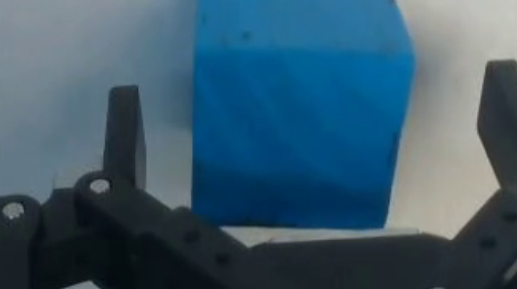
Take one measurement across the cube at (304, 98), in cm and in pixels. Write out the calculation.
Physical size ~ 4.9 cm
Edge pixels: (192, 96), (408, 100)
Size in the image = sqrt((408 - 192)**2 + (100 - 96)**2) = 216 px
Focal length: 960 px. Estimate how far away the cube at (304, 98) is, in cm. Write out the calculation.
Distance from the camera = focal length * physical size / size in the image = 960 * 4.9 / 216 = 21.8 cm
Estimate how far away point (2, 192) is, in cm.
29.7
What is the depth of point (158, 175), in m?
0.29
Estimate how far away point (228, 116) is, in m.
0.22
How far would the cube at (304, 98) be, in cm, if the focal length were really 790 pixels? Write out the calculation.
Distance from the camera = focal length * physical size / size in the image = 790 * 4.9 / 216 = 17.9 cm
